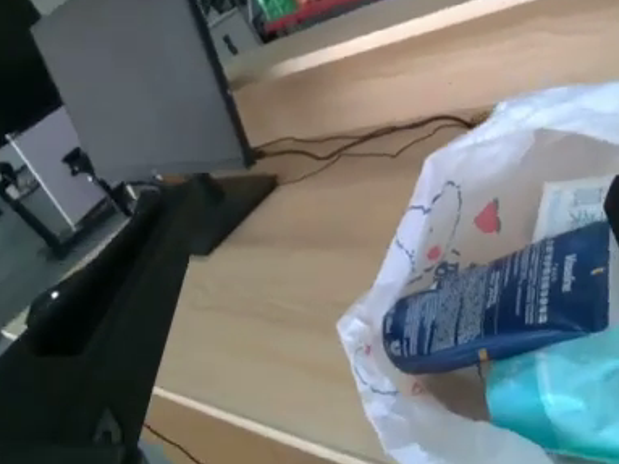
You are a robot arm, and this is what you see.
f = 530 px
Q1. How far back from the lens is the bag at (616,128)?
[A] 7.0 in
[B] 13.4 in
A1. [B] 13.4 in

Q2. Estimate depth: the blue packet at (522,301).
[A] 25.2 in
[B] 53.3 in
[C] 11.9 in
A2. [C] 11.9 in

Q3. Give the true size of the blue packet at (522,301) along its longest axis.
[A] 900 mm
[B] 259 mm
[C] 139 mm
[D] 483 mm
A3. [C] 139 mm

